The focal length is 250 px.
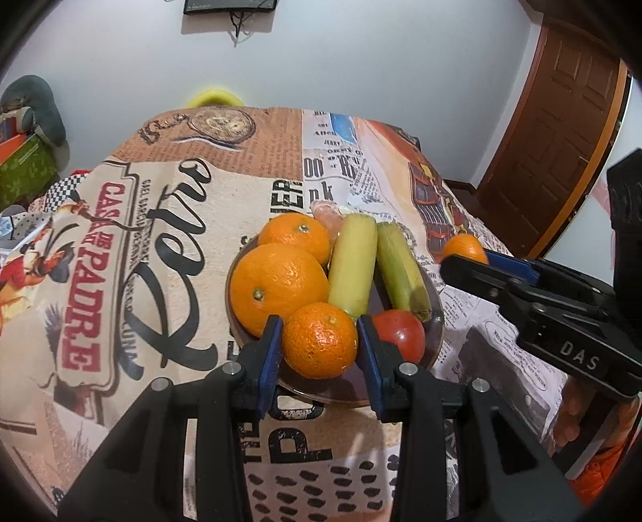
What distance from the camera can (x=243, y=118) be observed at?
1.341 feet

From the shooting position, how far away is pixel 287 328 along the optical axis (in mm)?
107

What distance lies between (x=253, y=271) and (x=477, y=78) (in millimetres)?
1942

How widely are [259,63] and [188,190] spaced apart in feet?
3.350

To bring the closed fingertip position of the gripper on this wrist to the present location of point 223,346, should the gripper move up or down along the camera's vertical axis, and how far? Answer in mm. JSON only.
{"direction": "down", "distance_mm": 31}

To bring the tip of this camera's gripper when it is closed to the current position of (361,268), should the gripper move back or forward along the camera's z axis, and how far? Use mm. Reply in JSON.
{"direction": "forward", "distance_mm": 64}

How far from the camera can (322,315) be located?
10.7 centimetres

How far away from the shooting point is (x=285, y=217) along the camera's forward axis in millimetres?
208

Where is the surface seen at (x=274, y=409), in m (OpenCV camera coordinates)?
(-0.033, 0.104, 0.145)

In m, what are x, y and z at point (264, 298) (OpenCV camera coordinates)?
(-0.034, 0.023, 0.142)

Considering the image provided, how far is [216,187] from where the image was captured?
28.2 cm

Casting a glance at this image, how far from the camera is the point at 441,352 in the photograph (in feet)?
0.649

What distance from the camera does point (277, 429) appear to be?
137mm

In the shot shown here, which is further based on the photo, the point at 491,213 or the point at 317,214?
the point at 491,213

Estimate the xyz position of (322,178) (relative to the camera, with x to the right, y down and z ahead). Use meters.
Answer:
(0.002, -0.120, 0.353)

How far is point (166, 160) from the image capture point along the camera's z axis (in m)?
0.285

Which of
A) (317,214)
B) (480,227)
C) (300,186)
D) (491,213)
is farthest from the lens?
(491,213)

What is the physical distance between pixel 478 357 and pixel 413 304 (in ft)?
0.355

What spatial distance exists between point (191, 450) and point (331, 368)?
0.396 feet

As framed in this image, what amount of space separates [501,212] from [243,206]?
2.139 meters

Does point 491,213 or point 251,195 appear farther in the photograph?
point 491,213

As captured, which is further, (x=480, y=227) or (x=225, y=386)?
(x=480, y=227)

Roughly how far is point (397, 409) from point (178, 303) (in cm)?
17.9

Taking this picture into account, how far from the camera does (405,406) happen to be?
6.3cm

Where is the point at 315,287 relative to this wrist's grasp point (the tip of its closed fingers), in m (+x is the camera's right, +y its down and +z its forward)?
(-0.004, -0.017, 0.023)

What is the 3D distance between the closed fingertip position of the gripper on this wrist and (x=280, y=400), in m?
0.074

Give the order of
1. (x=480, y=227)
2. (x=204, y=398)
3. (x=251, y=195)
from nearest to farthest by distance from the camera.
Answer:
(x=204, y=398)
(x=251, y=195)
(x=480, y=227)
